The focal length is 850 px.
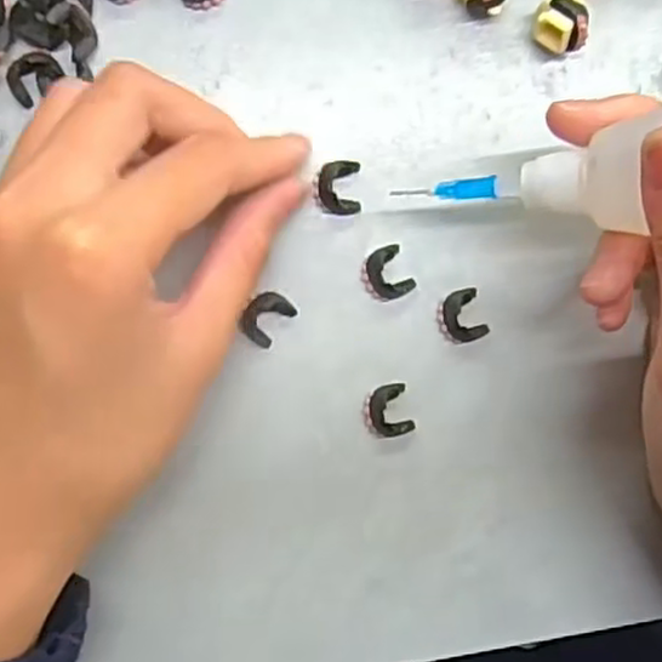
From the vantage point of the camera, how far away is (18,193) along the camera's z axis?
197mm

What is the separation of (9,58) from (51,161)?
0.07 m

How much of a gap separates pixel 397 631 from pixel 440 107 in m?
0.16

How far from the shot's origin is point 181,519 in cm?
26.5

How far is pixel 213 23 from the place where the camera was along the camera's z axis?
25.3 cm

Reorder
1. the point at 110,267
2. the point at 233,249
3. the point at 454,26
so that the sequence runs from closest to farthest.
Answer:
the point at 110,267
the point at 233,249
the point at 454,26

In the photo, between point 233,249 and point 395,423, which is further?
point 395,423

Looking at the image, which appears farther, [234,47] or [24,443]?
[234,47]

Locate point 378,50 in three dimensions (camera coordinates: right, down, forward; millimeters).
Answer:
(15, -86, 257)

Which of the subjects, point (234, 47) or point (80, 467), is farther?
point (234, 47)

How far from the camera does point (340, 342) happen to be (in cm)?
26.2

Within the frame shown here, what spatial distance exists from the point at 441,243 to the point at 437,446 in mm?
63

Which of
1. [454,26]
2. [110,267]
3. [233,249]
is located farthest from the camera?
[454,26]

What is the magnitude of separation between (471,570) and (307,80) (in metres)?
0.16

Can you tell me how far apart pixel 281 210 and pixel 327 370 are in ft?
0.17

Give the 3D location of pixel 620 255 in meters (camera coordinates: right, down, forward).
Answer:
(0.078, -0.020, 0.226)

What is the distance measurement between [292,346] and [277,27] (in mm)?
97

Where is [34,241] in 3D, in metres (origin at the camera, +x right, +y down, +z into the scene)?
(-0.065, -0.020, 0.189)

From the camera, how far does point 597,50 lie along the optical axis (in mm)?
258

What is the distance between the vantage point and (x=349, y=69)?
0.845ft

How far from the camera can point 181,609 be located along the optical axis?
0.27 meters

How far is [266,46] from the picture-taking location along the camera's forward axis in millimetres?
255

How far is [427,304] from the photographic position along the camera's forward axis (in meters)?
0.26
